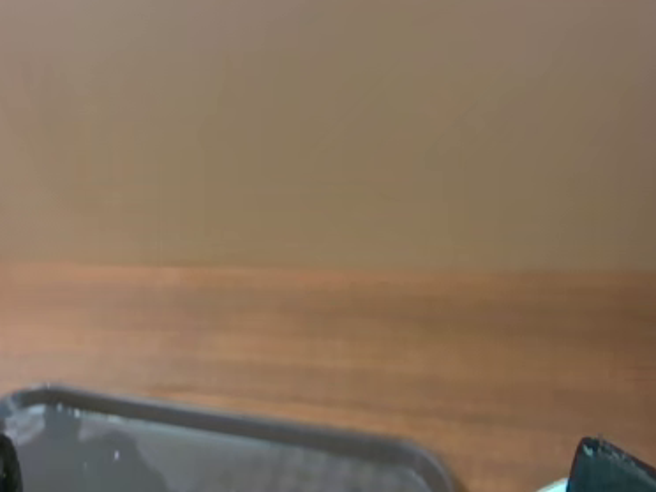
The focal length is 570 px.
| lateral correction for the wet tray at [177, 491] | 85 mm left |
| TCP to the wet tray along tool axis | 228 mm |
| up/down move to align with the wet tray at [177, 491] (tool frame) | 252 mm down |
